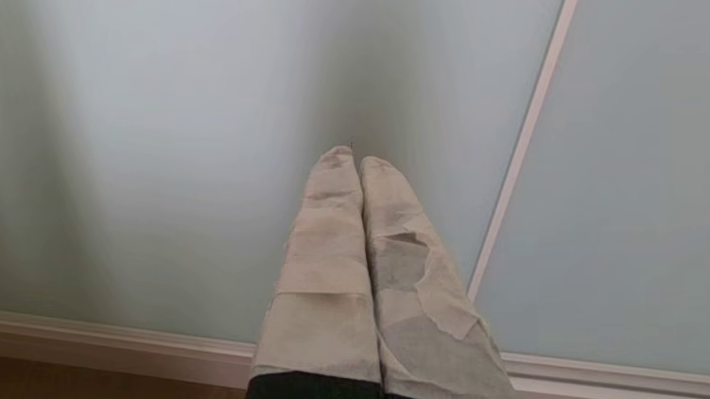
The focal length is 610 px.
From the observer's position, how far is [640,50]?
0.609 meters

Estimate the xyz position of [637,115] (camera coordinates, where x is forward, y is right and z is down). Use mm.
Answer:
(653, 288, -85)

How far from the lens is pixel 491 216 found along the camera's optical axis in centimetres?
73.6

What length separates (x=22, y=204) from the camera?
75.1cm

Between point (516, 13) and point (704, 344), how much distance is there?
22.86 inches

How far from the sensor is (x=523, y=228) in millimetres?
747

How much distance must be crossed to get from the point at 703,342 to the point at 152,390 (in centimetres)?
79.5

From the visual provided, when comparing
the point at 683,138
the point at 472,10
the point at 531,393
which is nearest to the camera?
the point at 472,10

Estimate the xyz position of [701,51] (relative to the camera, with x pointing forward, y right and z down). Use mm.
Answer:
(609, 327, -140)

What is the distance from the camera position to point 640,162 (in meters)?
0.688

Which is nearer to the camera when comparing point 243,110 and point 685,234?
point 243,110

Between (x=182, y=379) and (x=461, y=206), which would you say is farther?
(x=182, y=379)

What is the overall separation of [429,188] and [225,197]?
9.55 inches

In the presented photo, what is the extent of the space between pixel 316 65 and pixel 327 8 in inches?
2.37

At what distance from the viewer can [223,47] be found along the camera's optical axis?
2.010 feet

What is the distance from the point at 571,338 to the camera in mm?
873

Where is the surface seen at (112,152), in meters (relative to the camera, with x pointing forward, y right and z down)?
(0.697, -0.286, -0.055)

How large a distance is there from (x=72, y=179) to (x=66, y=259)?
14.8 cm

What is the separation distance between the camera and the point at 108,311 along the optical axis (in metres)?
0.872

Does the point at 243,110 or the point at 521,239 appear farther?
the point at 521,239

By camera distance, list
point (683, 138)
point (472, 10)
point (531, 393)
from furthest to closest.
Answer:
point (531, 393) → point (683, 138) → point (472, 10)

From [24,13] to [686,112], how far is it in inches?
26.98

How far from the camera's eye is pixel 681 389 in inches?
36.89
